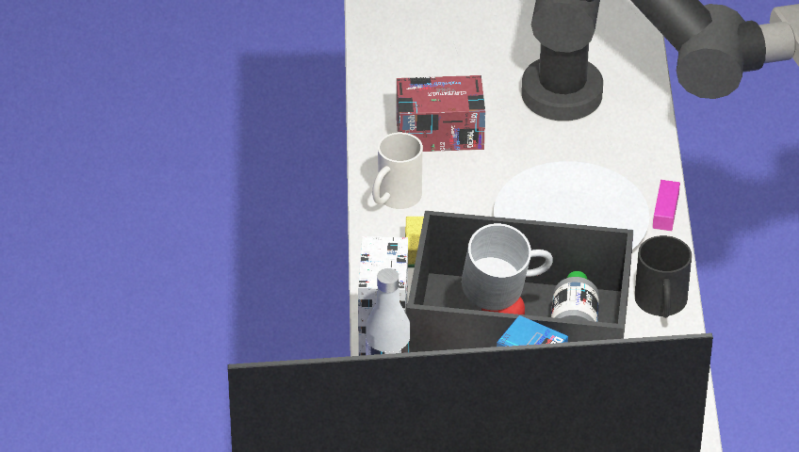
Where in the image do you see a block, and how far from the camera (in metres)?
(666,205), 4.346 metres

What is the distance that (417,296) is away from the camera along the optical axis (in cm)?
412.2

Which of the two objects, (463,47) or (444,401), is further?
(463,47)

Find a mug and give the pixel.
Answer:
[662, 275]

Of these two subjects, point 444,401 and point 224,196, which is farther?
point 224,196

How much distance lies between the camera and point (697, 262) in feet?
17.462

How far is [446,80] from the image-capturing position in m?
4.474

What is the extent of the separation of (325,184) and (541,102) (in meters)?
1.030

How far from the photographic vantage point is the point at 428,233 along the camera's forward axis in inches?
165.28

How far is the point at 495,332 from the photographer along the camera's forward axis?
4069mm

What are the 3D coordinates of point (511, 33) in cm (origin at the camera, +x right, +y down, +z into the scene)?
(17.8, -30.8, 468.1)

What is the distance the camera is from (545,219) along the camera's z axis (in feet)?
14.299

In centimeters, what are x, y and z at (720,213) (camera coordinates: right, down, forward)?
(59.3, -2.3, 541.7)

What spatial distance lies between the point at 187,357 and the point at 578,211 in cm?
103.0

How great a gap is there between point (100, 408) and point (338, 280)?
20.29 inches

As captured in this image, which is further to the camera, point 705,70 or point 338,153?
point 338,153

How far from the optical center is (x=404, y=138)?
14.330 feet

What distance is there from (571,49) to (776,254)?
1.048 meters

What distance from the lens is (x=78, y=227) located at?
5.382 metres
